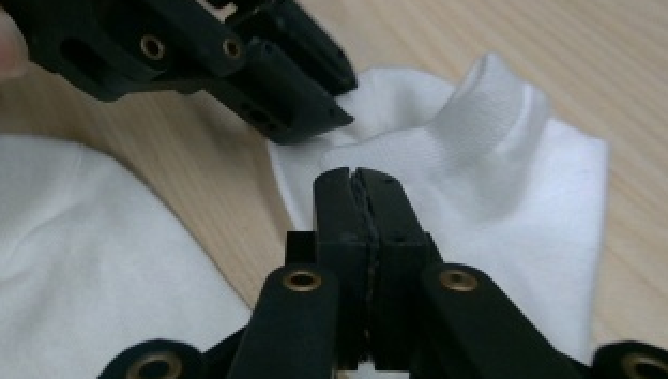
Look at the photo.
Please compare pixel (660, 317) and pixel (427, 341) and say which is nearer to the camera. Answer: pixel (427, 341)
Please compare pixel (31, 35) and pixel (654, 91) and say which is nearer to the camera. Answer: pixel (31, 35)
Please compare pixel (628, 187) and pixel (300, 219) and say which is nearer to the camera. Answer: pixel (300, 219)
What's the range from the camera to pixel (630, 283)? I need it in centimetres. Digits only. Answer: 14.3
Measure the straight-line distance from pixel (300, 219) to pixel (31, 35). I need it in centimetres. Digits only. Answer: 7.8
